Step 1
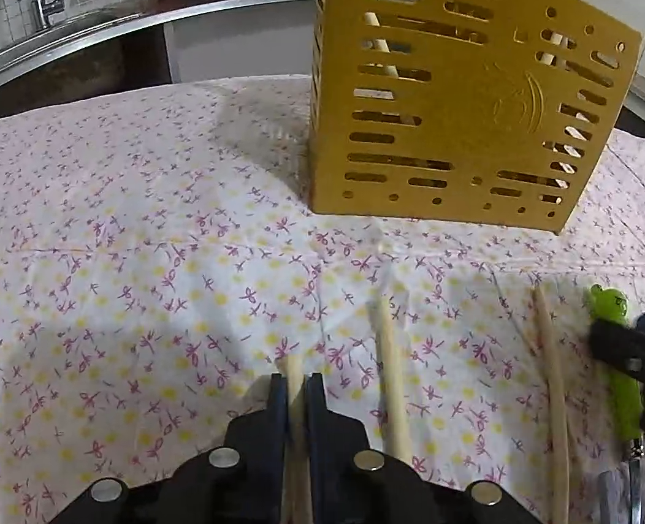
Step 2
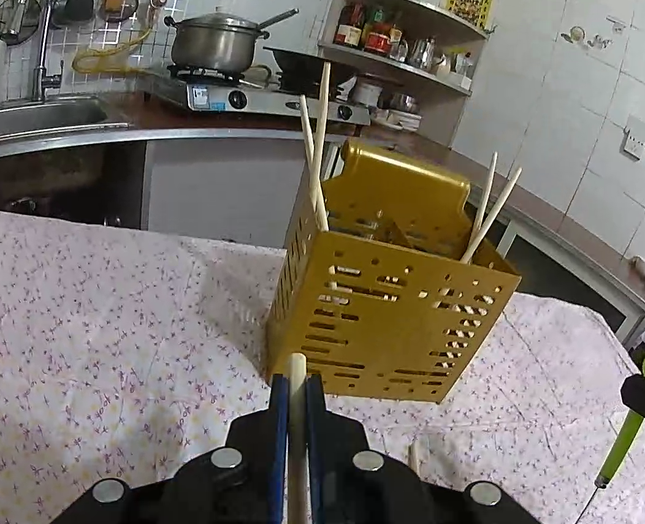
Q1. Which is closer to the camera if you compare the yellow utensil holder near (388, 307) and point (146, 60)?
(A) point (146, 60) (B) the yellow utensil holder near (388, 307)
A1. B

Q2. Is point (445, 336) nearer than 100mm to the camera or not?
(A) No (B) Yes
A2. A

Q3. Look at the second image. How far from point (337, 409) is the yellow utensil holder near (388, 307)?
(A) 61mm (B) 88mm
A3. B

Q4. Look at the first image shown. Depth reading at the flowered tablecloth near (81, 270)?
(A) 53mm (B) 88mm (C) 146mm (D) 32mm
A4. C

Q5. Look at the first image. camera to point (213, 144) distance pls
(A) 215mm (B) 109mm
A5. A

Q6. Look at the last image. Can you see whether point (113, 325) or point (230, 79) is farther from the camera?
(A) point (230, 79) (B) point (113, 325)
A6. A

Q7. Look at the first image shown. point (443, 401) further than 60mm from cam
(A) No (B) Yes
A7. B

